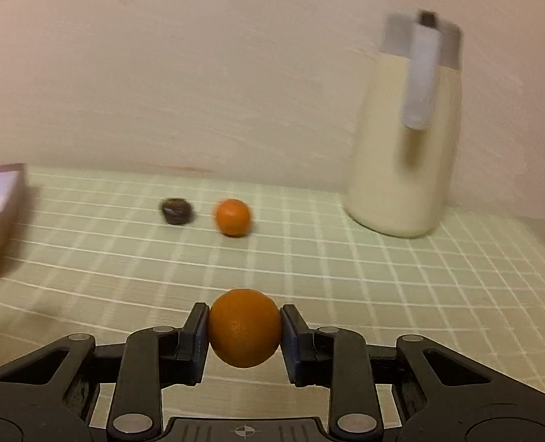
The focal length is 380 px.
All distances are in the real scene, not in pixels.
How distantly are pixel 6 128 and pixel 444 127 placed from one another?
26.89 inches

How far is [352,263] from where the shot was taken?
388 millimetres

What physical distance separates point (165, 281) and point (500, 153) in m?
0.57

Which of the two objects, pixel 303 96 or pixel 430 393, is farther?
pixel 303 96

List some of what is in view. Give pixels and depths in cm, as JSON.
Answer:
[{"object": "orange fruit", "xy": [244, 327], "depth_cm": 12.5}]

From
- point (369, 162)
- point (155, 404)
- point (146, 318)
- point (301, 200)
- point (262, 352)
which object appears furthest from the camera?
point (301, 200)

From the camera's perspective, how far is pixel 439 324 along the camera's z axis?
313 mm

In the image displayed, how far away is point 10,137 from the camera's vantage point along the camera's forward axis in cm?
54.9

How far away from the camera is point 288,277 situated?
35.7 centimetres

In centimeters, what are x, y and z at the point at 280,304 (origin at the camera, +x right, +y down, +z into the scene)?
(0.7, 7.1, 32.2)

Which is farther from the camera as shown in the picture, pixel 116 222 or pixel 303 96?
pixel 303 96

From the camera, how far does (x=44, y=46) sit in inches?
19.10

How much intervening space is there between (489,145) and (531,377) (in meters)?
0.43

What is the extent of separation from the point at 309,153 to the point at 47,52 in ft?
1.48

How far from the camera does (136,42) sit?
0.49 m

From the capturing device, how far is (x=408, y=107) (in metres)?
0.36

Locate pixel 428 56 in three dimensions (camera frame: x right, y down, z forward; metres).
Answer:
(0.163, -0.167, 0.345)

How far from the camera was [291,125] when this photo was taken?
55.8cm
